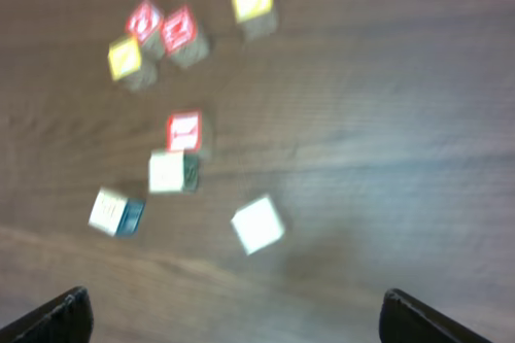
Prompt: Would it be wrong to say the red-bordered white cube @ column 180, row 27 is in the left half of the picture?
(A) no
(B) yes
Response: (A) no

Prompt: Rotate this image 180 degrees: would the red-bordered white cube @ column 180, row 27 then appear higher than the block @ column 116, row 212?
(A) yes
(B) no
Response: (B) no

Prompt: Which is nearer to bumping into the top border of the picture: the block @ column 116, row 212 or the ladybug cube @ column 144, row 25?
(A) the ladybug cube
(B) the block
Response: (A) the ladybug cube

